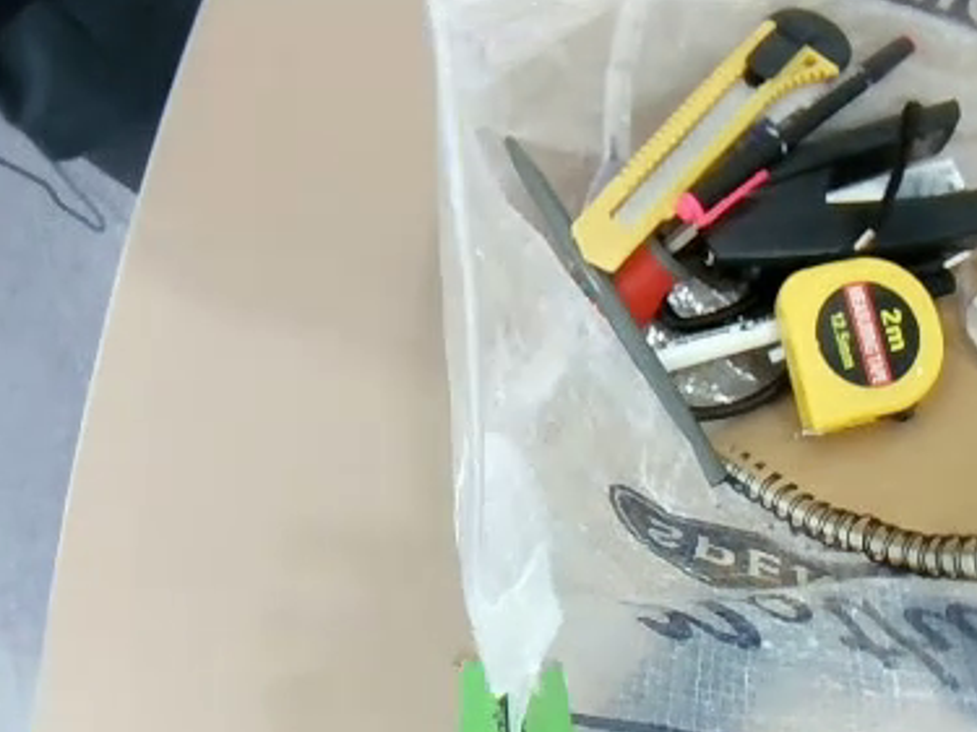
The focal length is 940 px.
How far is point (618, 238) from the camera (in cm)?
32.3
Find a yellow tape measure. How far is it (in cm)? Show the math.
Pixel: (855, 319)
Edges: (842, 260), (882, 417)
Apparent size = √((882 - 842)² + (417 - 260)²) = 162 px
Actual size ≈ 5.8 cm
Distance from the camera = focal length × actual size / apparent size = 940 × 5.8 / 162 = 33.7 cm
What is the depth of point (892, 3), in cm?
27.2
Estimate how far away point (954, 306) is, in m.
0.342
